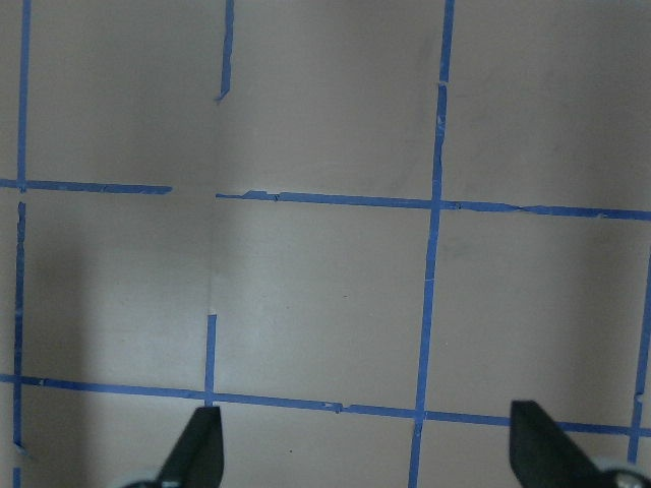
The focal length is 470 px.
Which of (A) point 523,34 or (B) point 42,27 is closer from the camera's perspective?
(A) point 523,34

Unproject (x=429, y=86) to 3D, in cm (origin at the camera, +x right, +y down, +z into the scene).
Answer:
(11.2, -17.3, 52.1)

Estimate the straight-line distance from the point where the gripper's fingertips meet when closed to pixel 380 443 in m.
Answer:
0.425

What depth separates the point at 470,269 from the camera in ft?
1.733

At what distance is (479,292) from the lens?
0.529 meters

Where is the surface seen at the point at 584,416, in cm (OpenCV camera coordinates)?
(28.7, 19.3, 52.7)

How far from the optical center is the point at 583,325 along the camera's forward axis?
1.711 feet

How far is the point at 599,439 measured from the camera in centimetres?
52.7

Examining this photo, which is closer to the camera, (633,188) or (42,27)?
(633,188)

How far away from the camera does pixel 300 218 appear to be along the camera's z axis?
1.770ft

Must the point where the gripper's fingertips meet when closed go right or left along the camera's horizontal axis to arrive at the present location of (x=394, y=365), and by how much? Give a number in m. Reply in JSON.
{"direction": "right", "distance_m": 0.064}

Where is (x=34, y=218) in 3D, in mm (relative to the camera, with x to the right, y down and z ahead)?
(-351, -31, 564)

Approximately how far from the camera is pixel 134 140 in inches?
21.63

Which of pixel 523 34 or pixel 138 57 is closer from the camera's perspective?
pixel 523 34

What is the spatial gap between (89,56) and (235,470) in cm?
51.5

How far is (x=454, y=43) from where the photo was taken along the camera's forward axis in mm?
516

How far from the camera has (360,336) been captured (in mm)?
541

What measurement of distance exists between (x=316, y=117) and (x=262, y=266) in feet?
0.592

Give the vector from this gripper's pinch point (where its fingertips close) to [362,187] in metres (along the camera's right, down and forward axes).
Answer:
(0.028, -0.121, 0.372)

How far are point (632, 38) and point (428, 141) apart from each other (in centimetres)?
24.0

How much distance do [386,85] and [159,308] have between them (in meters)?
0.365

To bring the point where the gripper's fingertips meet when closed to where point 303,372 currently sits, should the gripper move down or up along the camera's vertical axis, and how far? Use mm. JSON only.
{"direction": "down", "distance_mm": 91}

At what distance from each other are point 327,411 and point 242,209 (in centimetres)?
25.3

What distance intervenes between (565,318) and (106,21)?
0.620 meters

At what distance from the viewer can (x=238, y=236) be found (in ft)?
1.791
